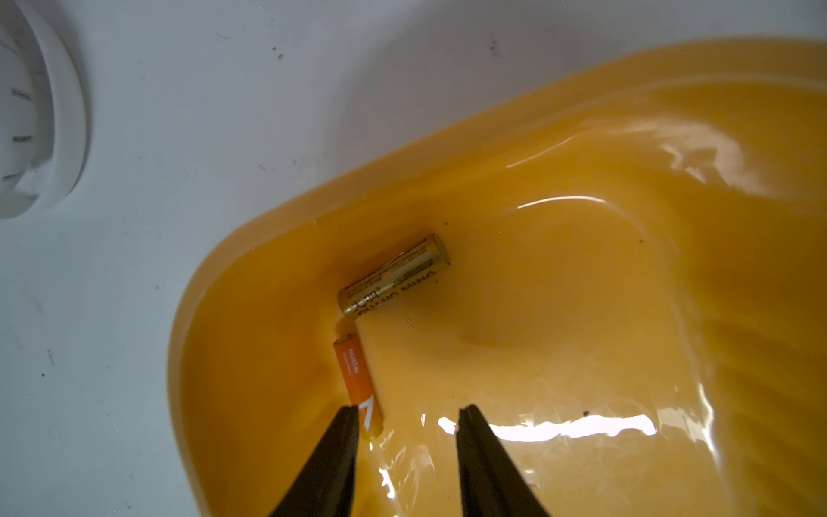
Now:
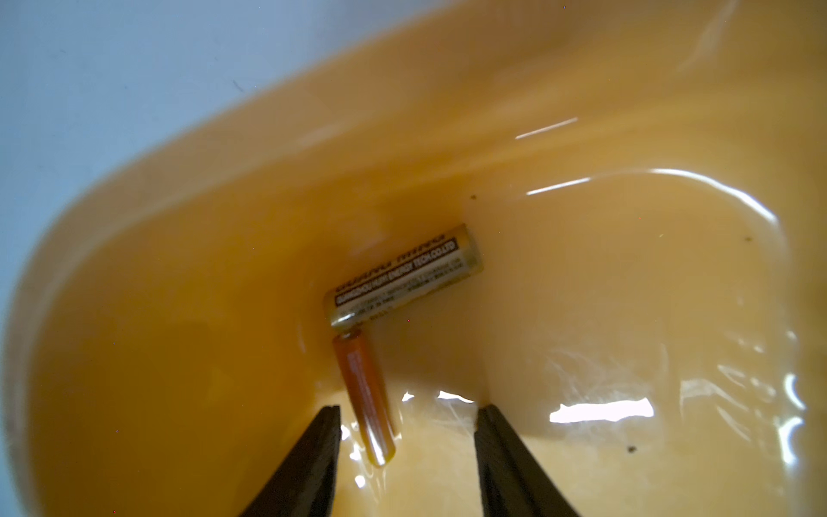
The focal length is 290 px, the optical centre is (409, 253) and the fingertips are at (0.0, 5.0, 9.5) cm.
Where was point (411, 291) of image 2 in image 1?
[397, 285]
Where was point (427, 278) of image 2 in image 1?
[408, 275]
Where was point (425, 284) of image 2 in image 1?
[407, 280]
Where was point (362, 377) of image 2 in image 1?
[355, 369]
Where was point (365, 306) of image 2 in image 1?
[365, 299]
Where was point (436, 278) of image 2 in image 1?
[415, 274]
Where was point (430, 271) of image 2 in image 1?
[410, 270]
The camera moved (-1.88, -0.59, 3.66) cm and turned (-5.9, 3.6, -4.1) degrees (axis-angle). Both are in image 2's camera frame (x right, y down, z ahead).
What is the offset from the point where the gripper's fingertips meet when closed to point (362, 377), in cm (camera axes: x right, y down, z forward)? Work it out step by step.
In image 1: (355, 369)
Lens distortion: small
With the camera's turn undone = (355, 369) rotated by (5.9, -3.6, 4.1) degrees = (331, 332)
Parallax in y = 332 - 377 = -45 px
Pixels from centre = 332 - 253 = 79 px
Depth = (focal length * move down - pixels from centre * move ahead) / parallax = (290 * (-0.59) - 79 * 3.66) / (-45) = (-171.1 - 289.14) / (-45) = -460.24 / (-45) = 10.2 cm
Right of the camera ~ -1.6 cm
Down from the camera ~ 4.1 cm
Offset = (right, down, depth) - fingertips = (-1.6, 4.1, 10.2) - (0.0, 5.0, 9.5) = (-1.6, -0.9, 0.7) cm
Between the fingers? maybe
